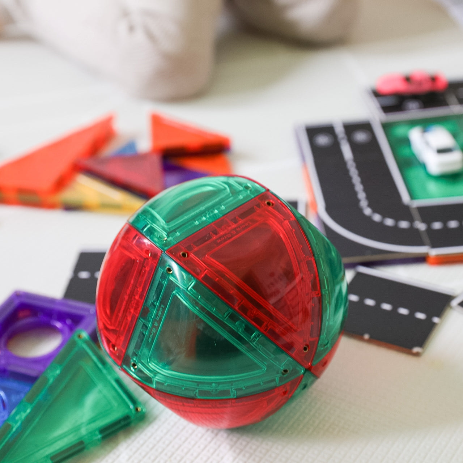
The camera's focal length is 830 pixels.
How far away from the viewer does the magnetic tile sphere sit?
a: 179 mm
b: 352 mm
b
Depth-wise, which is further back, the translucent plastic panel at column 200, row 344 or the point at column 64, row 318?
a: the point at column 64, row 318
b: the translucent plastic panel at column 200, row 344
a
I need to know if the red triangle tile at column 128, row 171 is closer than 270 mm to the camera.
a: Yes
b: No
b
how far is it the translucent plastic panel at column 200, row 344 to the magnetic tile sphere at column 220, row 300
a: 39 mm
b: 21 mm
b
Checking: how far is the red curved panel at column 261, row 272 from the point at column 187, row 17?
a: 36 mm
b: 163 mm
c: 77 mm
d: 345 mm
d
